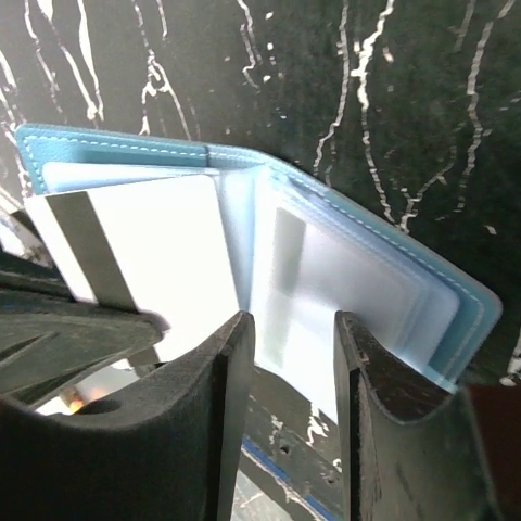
how far to the pale card at pixel (160, 233) from the fingertips
Reply in plain English.

Distance from the fingertips to the pale card at pixel (160, 233): 0.051 m.

